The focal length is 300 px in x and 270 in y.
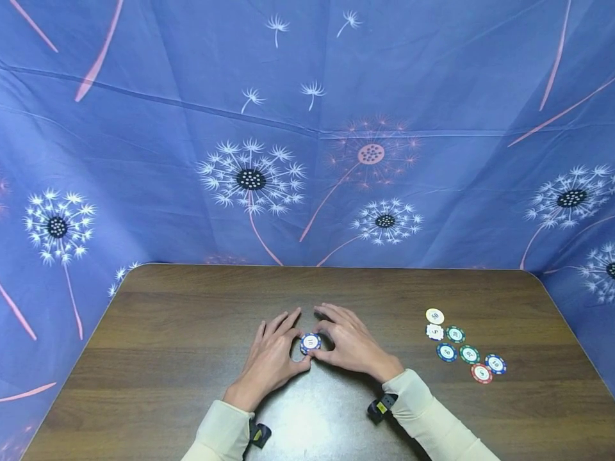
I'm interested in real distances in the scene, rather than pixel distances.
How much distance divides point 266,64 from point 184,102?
0.131m

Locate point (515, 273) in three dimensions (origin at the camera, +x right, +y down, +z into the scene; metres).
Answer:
(0.550, 0.126, 0.739)

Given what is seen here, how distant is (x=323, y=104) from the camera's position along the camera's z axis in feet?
1.345

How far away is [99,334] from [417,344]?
62.9cm

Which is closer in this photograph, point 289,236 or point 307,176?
point 307,176

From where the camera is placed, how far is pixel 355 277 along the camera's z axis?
71.9 centimetres

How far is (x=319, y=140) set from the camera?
1.490 ft

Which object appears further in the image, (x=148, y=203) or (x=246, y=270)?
(x=246, y=270)

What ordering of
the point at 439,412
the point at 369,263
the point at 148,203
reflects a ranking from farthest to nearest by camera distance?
the point at 369,263
the point at 148,203
the point at 439,412

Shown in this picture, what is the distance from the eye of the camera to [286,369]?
505mm

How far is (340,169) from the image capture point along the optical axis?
1.638 ft

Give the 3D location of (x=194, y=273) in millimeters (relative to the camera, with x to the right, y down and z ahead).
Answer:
(-267, 113, 739)

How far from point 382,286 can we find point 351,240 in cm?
15.7

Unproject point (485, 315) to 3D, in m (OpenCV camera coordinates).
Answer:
(0.406, 0.215, 0.644)

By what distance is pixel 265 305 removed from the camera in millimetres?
664

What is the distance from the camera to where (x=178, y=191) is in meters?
0.554

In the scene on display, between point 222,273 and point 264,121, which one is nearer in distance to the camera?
point 264,121

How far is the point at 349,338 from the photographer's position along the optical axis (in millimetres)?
505

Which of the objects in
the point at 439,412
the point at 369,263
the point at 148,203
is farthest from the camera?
the point at 369,263

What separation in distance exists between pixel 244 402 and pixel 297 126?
460mm

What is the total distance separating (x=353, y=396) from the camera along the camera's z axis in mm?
533

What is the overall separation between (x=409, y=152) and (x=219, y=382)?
55.7cm

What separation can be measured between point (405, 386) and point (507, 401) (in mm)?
257
